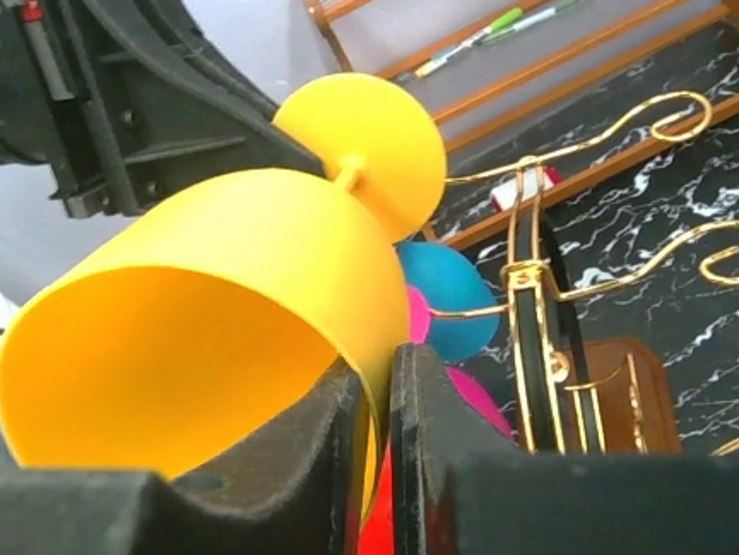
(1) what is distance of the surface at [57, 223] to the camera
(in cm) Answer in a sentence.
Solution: The surface at [57, 223] is at a depth of 85.2 cm.
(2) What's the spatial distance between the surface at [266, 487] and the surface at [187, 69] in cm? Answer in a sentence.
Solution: Measured in 3D, the distance from the surface at [266, 487] to the surface at [187, 69] is 22.7 cm.
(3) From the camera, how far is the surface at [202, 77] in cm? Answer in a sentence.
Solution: Relative to the camera, the surface at [202, 77] sits at a depth of 26.8 cm.
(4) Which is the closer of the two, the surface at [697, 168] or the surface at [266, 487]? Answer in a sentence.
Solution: Comparing the surface at [697, 168] with the surface at [266, 487], the nearer to the camera is the surface at [266, 487].
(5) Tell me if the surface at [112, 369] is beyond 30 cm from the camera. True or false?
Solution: false
